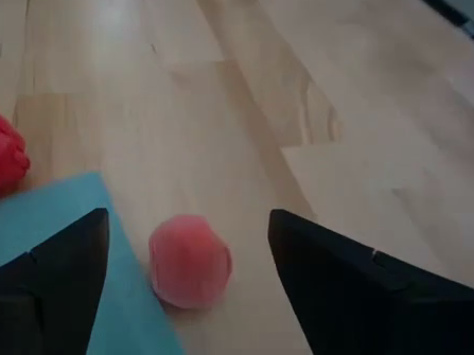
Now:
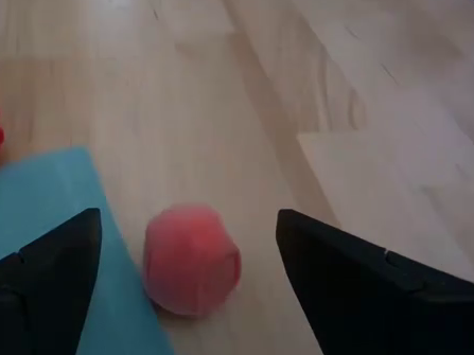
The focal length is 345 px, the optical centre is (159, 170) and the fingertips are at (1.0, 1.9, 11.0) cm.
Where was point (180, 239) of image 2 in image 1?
[180, 243]
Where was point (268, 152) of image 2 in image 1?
[256, 165]
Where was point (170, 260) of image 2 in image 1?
[172, 261]
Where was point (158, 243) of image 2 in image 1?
[162, 247]
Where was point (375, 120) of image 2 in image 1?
[352, 132]
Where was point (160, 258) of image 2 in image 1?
[164, 259]
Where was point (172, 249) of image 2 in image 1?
[174, 252]
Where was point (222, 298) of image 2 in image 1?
[218, 292]
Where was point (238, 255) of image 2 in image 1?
[229, 255]
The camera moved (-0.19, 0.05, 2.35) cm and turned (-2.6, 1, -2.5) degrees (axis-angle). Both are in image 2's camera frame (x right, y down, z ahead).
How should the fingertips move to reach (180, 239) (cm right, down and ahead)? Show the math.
Match in image 1: (180, 243)
Lens distortion: small
Without the rotation = (180, 243) rotated by (2.6, -1, 2.5) degrees = (171, 227)
Parallax in y = 227 − 239 = -12 px
Pixels from centre = 227 − 170 = 57 px
Depth = (focal length × move down − pixels from centre × move ahead) ÷ parallax = (345 × 0.05 − 57 × 2.35) ÷ (-12) = (17.25 − 133.95) ÷ (-12) = -116.7 ÷ (-12) = 9.7 cm
Right of the camera = (x − centre x) × depth ÷ focal length = (180 − 159) × 9.7 ÷ 345 = 0.6 cm
Down from the camera = (y − centre y) × depth ÷ focal length = (239 − 170) × 9.7 ÷ 345 = 1.9 cm
Offset = (right, down, depth) − fingertips = (0.6, 1.9, 9.7) − (1.0, 1.9, 11.0) = (-0.4, 0.0, -1.3) cm
Between the fingers? yes
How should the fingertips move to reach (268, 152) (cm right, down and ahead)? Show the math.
Match in image 1: (256, 165)
Lens distortion: small
Without the rotation = (256, 165) rotated by (2.6, -1, 2.5) degrees = (250, 153)
Parallax in x = 250 − 268 = -18 px
Pixels from centre = 250 − 159 = 91 px
Depth = (focal length × move right − pixels from centre × move ahead) ÷ parallax = (345 × (-0.19) − 91 × 2.35) ÷ (-18) = (-65.55 − 213.85) ÷ (-18) = -279.4 ÷ (-18) = 15.5 cm
Right of the camera = (x − centre x) × depth ÷ focal length = (268 − 159) × 15.5 ÷ 345 = 4.9 cm
Down from the camera = (y − centre y) × depth ÷ focal length = (152 − 170) × 15.5 ÷ 345 = -0.8 cm
Offset = (right, down, depth) − fingertips = (4.9, -0.8, 15.5) − (1.0, 1.9, 11.0) = (3.9, -2.7, 4.5) cm
Between the fingers? no
